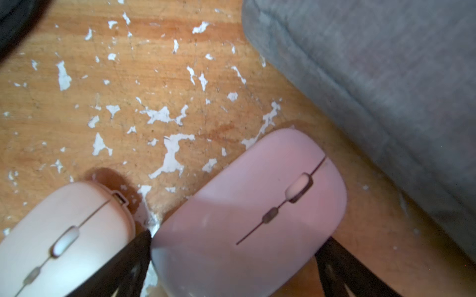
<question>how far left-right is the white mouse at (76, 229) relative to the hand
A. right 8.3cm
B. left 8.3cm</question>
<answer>B</answer>
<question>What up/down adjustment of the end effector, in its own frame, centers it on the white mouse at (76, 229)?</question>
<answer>Up 1.3cm</answer>
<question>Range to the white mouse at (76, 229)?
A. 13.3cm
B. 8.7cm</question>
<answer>B</answer>
